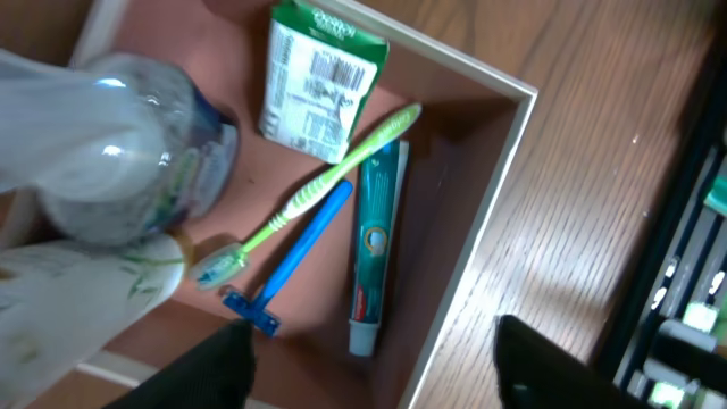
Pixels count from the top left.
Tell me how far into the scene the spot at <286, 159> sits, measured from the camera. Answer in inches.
That's 9.9 inches.

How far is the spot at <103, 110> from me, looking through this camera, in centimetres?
It's 11.4 centimetres away.

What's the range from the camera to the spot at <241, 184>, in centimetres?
Close to 24.9 centimetres.

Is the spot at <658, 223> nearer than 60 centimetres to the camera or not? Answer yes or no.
Yes

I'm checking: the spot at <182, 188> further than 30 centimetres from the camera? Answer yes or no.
No

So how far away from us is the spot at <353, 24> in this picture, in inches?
The camera is 6.7 inches from the spot at <353, 24>.

